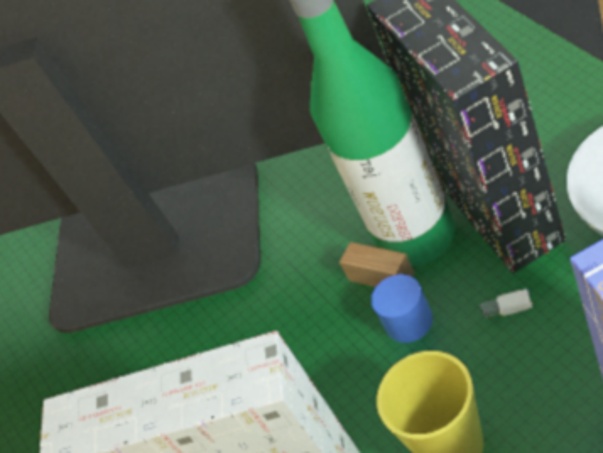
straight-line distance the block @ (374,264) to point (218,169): 0.180 m
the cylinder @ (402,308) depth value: 0.912 m
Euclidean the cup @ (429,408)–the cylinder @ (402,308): 0.093 m
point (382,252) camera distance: 0.972 m
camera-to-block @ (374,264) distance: 0.967 m
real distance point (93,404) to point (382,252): 0.328 m
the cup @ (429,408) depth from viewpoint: 0.861 m
